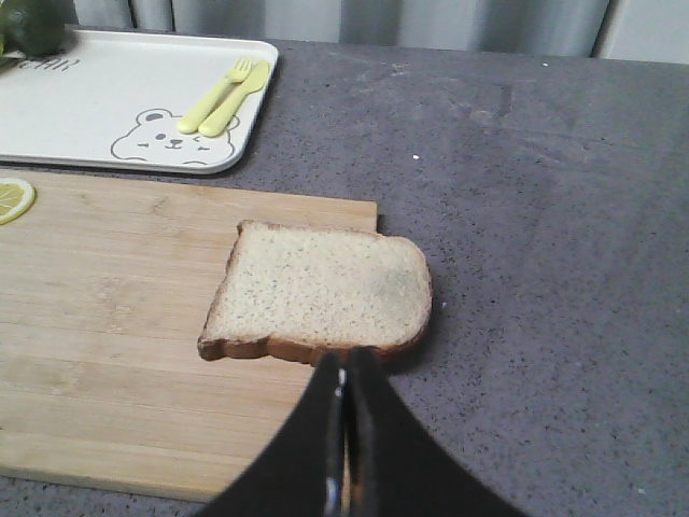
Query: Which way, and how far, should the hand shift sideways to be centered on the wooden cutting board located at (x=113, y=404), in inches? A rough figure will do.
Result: For the wooden cutting board located at (x=113, y=404): 5in to the left.
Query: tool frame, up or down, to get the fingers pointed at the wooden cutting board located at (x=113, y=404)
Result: For pointing at the wooden cutting board located at (x=113, y=404), the required vertical shift in the tool frame is down.
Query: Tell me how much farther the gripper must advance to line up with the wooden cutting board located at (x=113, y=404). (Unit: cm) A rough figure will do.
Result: 15cm along the approach axis.
